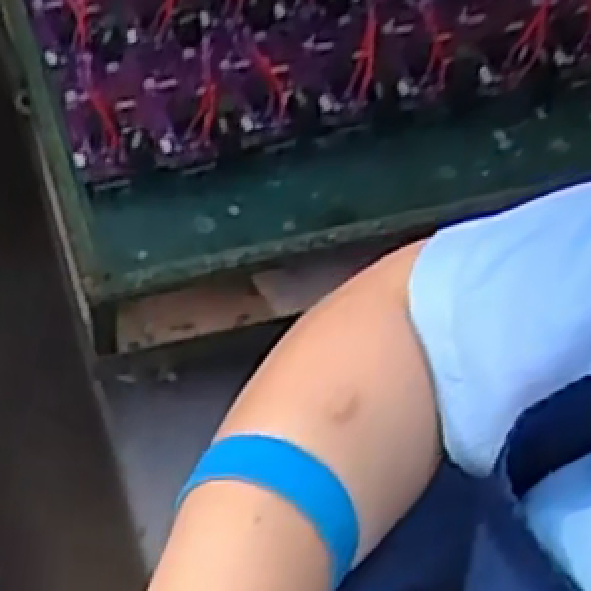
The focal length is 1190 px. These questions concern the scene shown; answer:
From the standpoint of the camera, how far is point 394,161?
4.031ft

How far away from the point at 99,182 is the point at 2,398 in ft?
0.747

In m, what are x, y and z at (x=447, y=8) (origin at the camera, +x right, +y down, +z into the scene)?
(0.158, -0.301, 1.290)

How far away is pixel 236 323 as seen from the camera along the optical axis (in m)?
1.237

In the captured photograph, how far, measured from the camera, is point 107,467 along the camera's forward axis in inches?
47.15

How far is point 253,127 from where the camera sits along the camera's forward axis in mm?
1180

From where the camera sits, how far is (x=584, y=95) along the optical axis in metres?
1.283

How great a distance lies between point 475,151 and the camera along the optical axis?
49.21 inches

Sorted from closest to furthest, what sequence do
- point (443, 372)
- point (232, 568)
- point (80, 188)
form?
point (232, 568), point (443, 372), point (80, 188)

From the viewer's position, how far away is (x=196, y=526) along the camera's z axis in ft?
1.146

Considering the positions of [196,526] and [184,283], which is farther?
[184,283]

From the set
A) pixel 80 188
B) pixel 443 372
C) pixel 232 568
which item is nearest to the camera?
pixel 232 568

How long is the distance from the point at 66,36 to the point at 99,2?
2.66 inches

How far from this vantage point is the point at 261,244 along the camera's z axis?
1.160 m

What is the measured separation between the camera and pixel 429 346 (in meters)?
0.384

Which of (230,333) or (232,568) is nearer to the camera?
(232,568)

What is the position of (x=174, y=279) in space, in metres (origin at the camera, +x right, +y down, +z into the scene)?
(-0.116, -0.015, 1.133)

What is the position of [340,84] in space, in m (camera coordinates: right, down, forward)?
(0.045, -0.213, 1.224)

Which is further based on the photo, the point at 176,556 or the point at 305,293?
the point at 305,293

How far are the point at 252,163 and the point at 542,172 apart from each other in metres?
0.321

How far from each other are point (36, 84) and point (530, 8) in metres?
0.518

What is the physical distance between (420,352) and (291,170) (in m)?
0.821

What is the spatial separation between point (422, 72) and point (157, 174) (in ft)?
0.981
